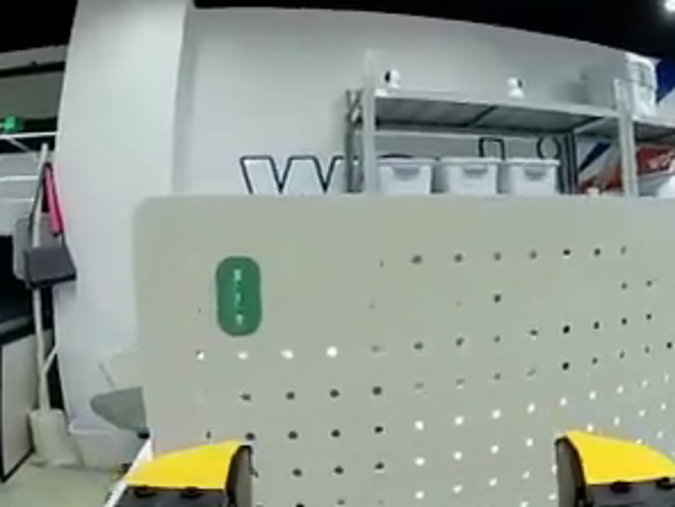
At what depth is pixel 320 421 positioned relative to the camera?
27.7 centimetres

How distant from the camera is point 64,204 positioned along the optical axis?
7.429 ft

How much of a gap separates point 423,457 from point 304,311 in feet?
0.40

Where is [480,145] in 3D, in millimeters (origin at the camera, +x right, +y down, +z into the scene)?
(873, -666, 2826)

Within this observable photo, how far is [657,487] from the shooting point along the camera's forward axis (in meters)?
0.07

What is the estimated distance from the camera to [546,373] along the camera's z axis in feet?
0.96

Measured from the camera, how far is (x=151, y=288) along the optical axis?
0.871ft

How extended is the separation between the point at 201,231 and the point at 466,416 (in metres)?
0.20

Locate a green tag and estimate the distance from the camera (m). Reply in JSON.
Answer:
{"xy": [240, 295], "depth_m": 0.271}

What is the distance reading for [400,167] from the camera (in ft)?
7.24

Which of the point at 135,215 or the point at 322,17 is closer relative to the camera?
the point at 135,215

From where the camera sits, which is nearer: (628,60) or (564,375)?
(564,375)

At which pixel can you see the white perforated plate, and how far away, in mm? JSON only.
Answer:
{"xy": [521, 368], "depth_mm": 290}

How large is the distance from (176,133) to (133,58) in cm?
49.7

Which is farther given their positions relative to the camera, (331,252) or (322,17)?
(322,17)

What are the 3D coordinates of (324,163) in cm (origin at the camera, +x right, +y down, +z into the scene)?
(-7.5, -51.0, 271.5)

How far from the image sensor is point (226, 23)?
8.685 ft

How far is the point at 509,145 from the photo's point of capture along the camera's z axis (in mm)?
2850

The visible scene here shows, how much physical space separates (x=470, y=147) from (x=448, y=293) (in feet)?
8.94
